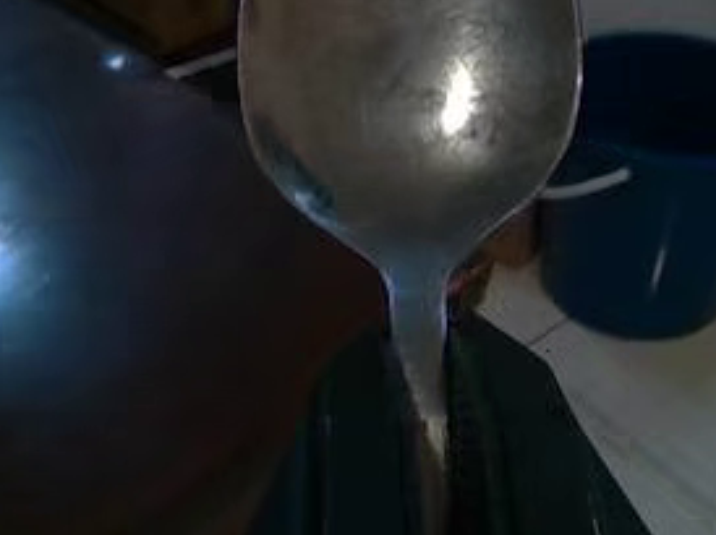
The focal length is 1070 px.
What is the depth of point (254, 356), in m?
0.264
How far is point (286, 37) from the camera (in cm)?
12.6
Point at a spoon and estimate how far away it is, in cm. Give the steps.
Position in the image: (411, 30)
Opposite edges: (270, 178), (550, 178)
Apparent span = 550 − 270 = 280 px
Real span ≈ 3.3 cm
Depth = focal length × real span ÷ apparent span = 1070 × 3.3 ÷ 280 = 12.6 cm
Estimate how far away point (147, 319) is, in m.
0.275
